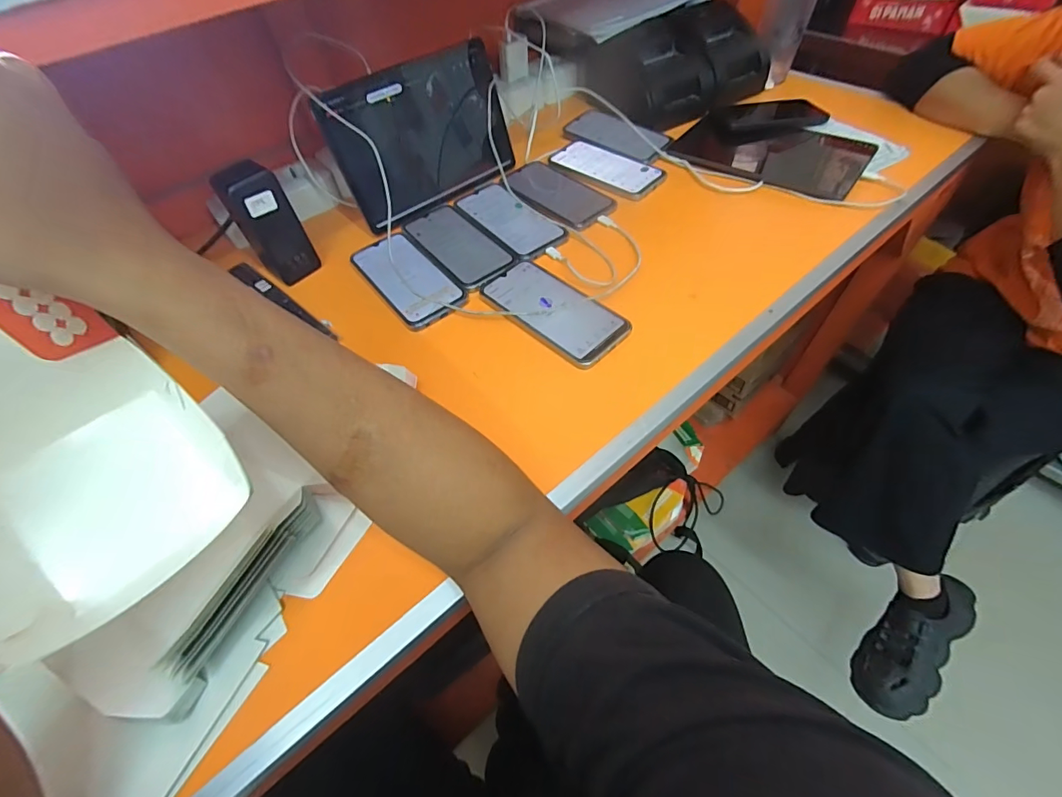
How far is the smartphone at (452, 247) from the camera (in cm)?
59.1
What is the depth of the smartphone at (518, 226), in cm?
61.2
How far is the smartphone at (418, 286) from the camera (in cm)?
55.7
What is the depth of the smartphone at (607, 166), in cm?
67.2
